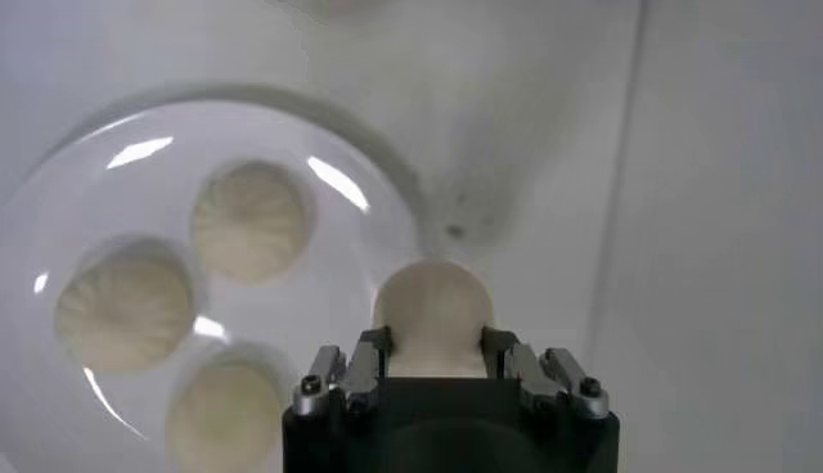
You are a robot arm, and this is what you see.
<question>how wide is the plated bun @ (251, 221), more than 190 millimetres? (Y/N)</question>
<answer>N</answer>
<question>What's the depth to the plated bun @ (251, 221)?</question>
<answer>32.5 centimetres</answer>
